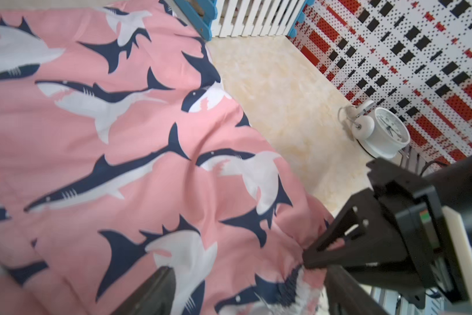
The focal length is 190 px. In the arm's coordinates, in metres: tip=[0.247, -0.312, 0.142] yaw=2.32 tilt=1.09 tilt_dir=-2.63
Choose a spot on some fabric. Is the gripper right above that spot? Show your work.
Fabric: at (118, 148)
Where the gripper would land: (196, 290)
Error right in the image ≈ -0.104 m
Error up in the image ≈ 0.124 m
Image right, in the arm's axes = (cos(yaw), sin(yaw)) = (cos(2.32), sin(2.32)) = (-0.681, 0.732)
Image up, in the arm's axes = (-sin(yaw), cos(yaw)) = (-0.732, -0.681)
Move = error right × image right + error up × image up = -0.104 × (-0.681, 0.732) + 0.124 × (-0.732, -0.681) = (-0.020, -0.161) m
New position = tip + move = (0.247, -0.312) + (-0.020, -0.161) = (0.227, -0.473) m
Distance to move = √((-0.020)² + (-0.161)²) = 0.162 m
Lined up (within 0.02 m)? 0.162 ≥ 0.02, so no
